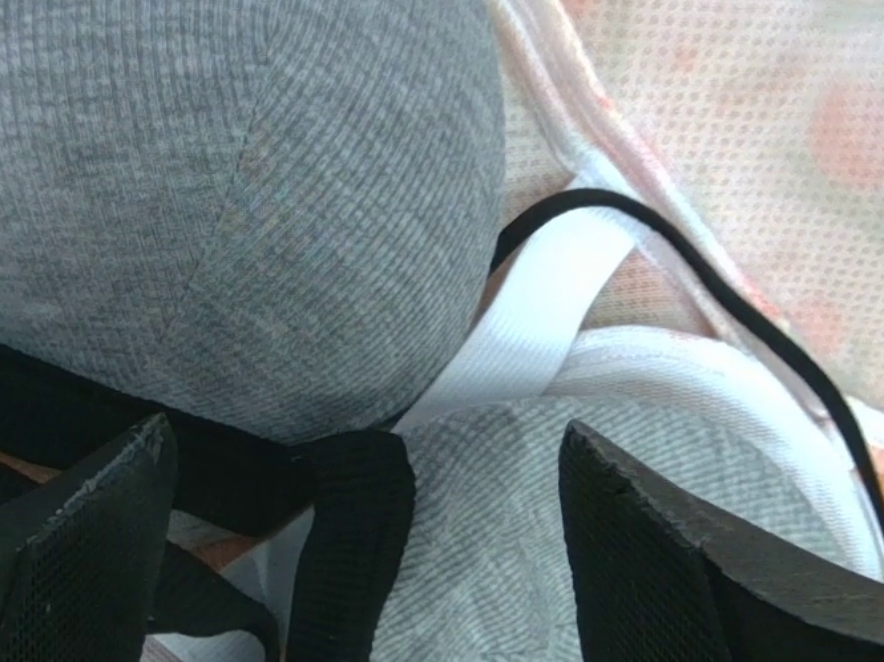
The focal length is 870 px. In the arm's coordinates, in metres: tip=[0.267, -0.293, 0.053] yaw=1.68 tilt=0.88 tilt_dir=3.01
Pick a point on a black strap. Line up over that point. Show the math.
Black strap: at (355, 626)
Spot straight below the gripper: (353, 439)
Offset right in the image ≈ -0.001 m
Offset up in the image ≈ -0.033 m
Image right, in the arm's axes = (cos(yaw), sin(yaw)) = (cos(1.68), sin(1.68)) = (-0.109, 0.994)
Image up, in the arm's axes = (-sin(yaw), cos(yaw)) = (-0.994, -0.109)
Move = offset right × image right + offset up × image up = -0.001 × (-0.109, 0.994) + (-0.033) × (-0.994, -0.109) = (0.033, 0.003) m
Goal = tip + move = (0.267, -0.293) + (0.033, 0.003) = (0.300, -0.290) m
Distance to move = √(0.033² + 0.003²) = 0.033 m
Lined up to begin with (within 0.02 m)? 0.033 ≥ 0.02, so no
